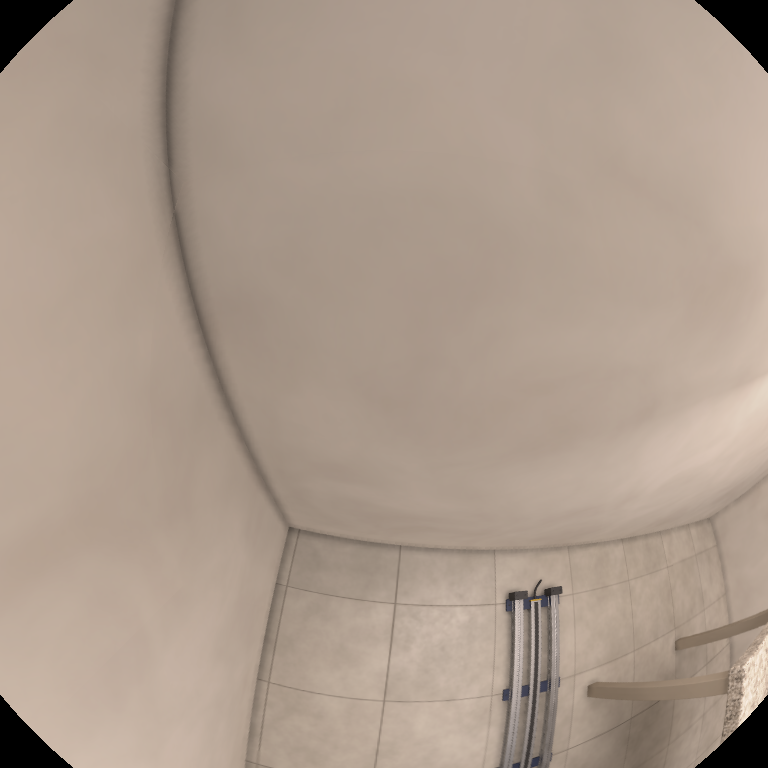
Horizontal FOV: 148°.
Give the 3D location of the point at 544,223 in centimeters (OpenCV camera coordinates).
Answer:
(17.5, -17.5, 26.0)

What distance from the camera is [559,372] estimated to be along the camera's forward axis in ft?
1.33

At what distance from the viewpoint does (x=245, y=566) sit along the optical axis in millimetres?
677

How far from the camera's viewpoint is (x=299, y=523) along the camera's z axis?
110.0 cm

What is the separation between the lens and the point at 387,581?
105.5 cm

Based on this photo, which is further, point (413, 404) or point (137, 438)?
point (413, 404)

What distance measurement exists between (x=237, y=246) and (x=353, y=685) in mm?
1389

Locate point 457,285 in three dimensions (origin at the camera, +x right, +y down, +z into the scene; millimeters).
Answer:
(87, -117, 332)

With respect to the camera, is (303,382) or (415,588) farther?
(415,588)

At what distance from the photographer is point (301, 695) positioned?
653 mm

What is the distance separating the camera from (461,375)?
434 millimetres

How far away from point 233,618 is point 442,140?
1.06 meters

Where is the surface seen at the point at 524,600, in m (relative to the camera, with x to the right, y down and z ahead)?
(0.636, 0.980, 0.991)

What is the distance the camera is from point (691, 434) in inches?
19.01

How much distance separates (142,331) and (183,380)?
124 mm

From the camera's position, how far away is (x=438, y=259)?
31.2 cm

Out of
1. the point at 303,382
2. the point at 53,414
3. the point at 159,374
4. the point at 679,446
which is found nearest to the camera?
the point at 53,414

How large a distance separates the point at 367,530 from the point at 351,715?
824 mm

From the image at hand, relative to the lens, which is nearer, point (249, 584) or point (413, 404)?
point (413, 404)

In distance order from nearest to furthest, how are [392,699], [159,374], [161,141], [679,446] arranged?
[161,141]
[159,374]
[679,446]
[392,699]

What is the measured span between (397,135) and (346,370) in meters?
0.33

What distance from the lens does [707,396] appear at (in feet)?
1.27

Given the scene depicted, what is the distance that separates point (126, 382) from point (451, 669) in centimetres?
139.3
